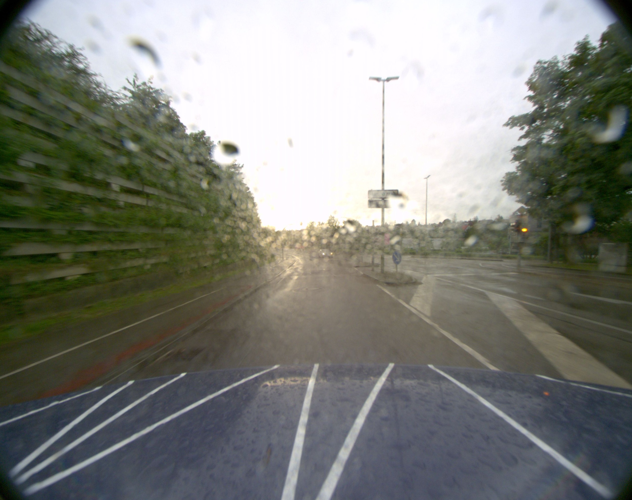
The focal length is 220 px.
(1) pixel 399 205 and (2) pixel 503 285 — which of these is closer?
(2) pixel 503 285

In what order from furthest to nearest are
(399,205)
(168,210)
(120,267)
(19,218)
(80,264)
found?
(399,205)
(168,210)
(120,267)
(80,264)
(19,218)

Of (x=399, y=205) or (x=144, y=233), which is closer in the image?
(x=144, y=233)

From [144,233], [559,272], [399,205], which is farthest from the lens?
[559,272]

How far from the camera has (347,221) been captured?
5321cm

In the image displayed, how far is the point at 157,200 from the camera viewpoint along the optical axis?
948 centimetres

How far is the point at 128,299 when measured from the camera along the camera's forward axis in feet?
22.3

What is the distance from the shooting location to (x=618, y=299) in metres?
6.48

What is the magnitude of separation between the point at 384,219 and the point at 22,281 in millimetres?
12301

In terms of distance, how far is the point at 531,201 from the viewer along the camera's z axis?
49.8ft

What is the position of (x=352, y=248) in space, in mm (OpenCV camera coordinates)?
(8578, -896, 54301)

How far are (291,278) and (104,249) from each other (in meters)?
8.17

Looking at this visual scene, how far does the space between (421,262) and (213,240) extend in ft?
62.1

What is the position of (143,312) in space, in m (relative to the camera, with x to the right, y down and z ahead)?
(-4.66, 1.62, 5.97)

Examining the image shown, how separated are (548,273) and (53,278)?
20.5 meters

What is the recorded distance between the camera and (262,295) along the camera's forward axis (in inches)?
326

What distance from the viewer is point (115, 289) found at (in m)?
6.64

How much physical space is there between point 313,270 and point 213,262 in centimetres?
725

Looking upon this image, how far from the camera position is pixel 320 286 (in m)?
9.91

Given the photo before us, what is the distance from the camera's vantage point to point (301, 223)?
126 ft

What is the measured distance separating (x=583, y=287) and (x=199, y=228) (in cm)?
1684

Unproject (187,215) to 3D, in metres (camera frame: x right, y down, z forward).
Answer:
(-7.08, -2.02, 12.06)
